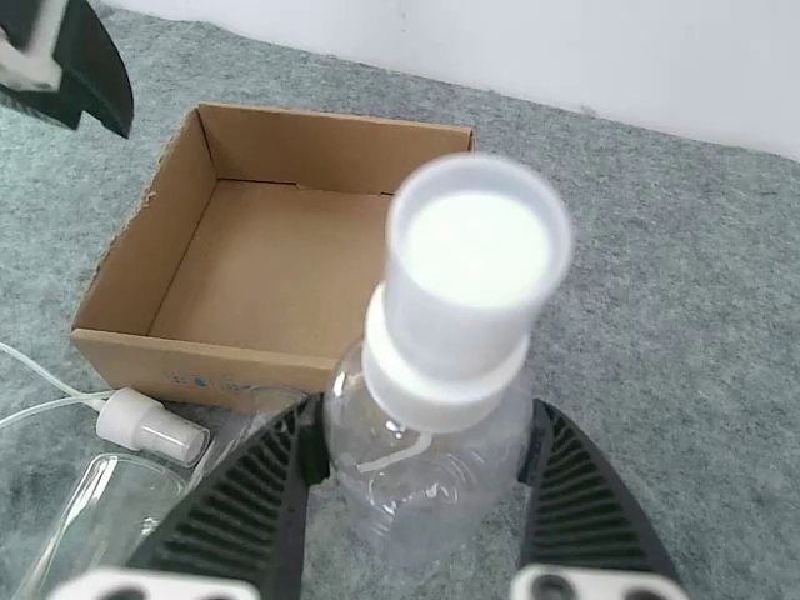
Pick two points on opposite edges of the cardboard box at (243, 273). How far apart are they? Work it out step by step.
Actual size ≈ 16.1 cm
Edges: (169, 399), (338, 115)
Size in pixels = √((338 − 169)² + (399 − 115)²) = 330 px
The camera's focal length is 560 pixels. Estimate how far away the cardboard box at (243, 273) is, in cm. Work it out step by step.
Distance from the camera = focal length × actual size / size in pixels = 560 × 16.1 / 330 = 27.3 cm
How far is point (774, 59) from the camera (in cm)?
33.0
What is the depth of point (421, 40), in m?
0.387
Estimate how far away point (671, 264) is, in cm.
30.2
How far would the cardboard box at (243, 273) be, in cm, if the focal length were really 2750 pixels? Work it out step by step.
Distance from the camera = focal length × actual size / size in pixels = 2750 × 16.1 / 330 = 134.2 cm
